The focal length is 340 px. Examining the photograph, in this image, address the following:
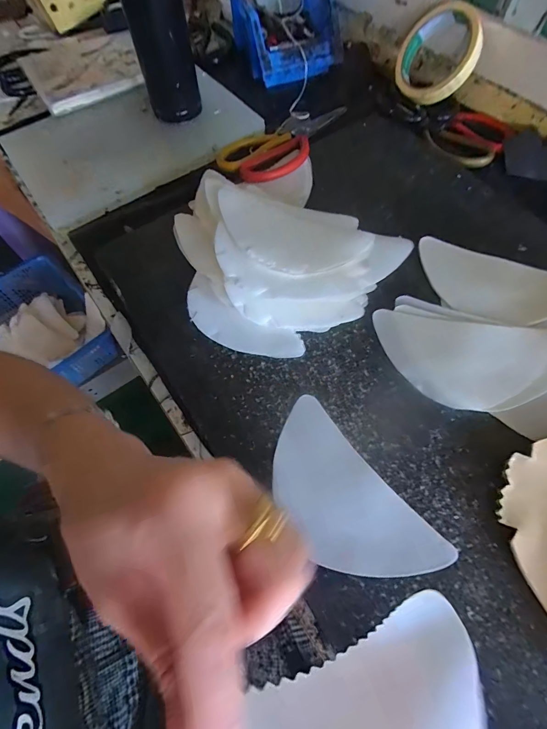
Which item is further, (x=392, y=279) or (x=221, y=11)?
(x=221, y=11)

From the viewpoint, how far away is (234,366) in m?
0.298

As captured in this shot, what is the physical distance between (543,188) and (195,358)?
1.479 ft

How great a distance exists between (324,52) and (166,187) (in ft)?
1.048

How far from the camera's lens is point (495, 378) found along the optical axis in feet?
0.912

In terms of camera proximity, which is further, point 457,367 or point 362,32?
point 362,32

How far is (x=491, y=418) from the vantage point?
26.7cm

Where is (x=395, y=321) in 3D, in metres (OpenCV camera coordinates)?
(0.110, -0.039, 0.309)

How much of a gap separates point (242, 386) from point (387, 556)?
163 millimetres

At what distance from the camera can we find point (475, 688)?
0.149m

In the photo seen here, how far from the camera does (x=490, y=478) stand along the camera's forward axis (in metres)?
0.250

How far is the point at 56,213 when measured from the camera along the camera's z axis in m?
0.404

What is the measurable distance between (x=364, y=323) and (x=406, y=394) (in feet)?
0.245

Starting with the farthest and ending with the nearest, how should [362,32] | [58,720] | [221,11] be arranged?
[221,11]
[362,32]
[58,720]

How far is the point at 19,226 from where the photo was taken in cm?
107.3

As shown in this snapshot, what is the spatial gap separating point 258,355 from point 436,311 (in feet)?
0.542

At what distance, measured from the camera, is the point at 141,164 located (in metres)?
0.431

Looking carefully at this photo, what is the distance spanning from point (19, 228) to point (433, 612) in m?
1.380

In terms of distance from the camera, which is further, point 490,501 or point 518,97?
point 518,97

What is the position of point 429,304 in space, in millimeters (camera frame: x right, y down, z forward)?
(142, -54, 312)

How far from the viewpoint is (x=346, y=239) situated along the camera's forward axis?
0.322 metres

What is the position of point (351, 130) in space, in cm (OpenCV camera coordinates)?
(10.3, -30.8, 45.1)

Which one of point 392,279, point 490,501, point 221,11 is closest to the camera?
point 490,501
